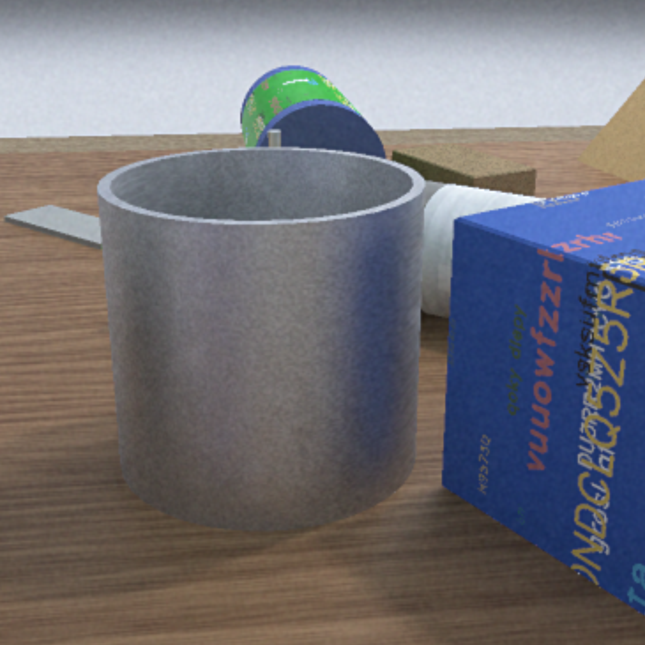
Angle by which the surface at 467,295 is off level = 90 deg
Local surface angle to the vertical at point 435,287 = 15 deg
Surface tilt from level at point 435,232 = 57 deg
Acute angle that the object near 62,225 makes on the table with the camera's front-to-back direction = 50 deg
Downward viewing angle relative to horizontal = 21 deg
